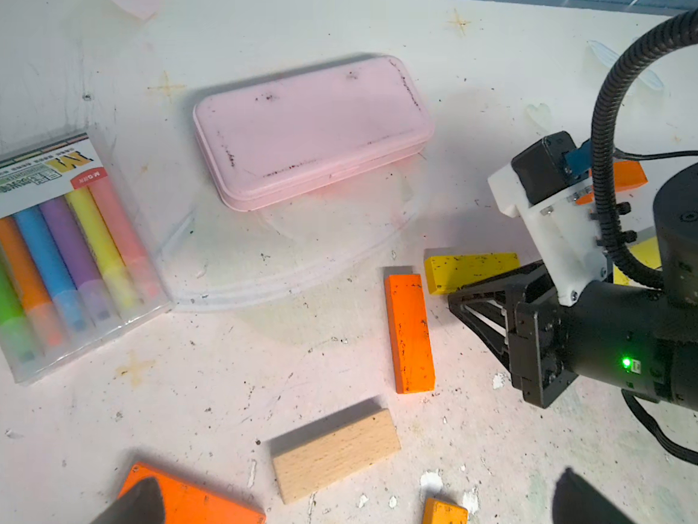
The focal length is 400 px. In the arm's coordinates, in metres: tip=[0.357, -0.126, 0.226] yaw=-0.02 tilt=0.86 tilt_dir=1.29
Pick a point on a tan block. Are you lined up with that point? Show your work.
Tan block: pixel (335, 454)
Where the gripper would land if lowered straight down: (268, 434)
Offset right in the image ≈ 0.045 m
Offset up in the image ≈ -0.011 m
Image right, in the arm's axes = (cos(yaw), sin(yaw)) = (cos(-0.02), sin(-0.02)) = (1.000, -0.020)
Image up, in the arm's axes = (-sin(yaw), cos(yaw)) = (0.020, 1.000)
Move = offset right × image right + offset up × image up = 0.045 × (1.000, -0.020) + (-0.011) × (0.020, 1.000) = (0.045, -0.012) m
Goal = tip + move = (0.357, -0.126) + (0.045, -0.012) = (0.402, -0.138) m
Distance to move = √(0.045² + (-0.012)²) = 0.047 m
Lined up (within 0.02 m)? 0.047 ≥ 0.02, so no
